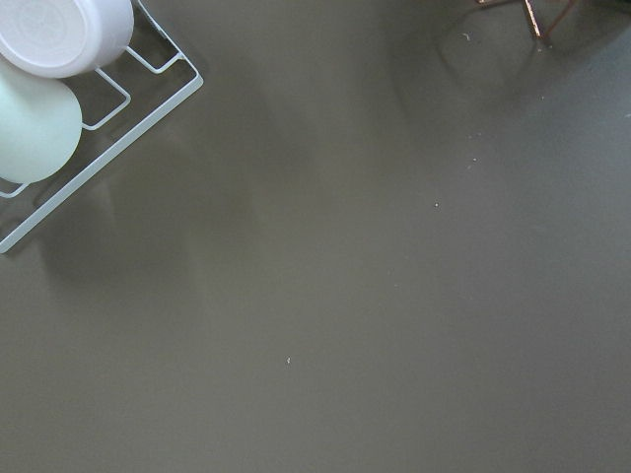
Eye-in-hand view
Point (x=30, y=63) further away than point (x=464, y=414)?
Nope.

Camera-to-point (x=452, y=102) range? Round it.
38 cm.

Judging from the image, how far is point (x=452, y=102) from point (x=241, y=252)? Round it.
21 cm.

